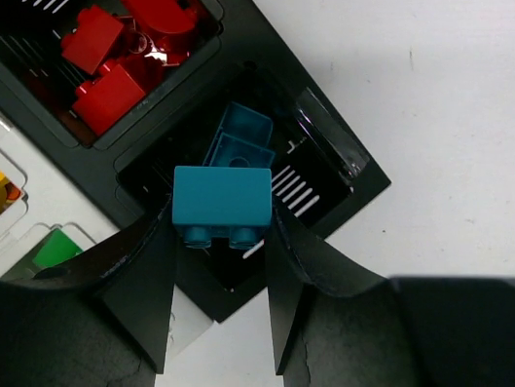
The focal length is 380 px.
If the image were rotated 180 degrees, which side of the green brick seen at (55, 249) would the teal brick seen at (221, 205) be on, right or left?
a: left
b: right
a
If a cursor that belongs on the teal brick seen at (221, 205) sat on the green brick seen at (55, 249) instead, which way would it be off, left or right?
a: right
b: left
b
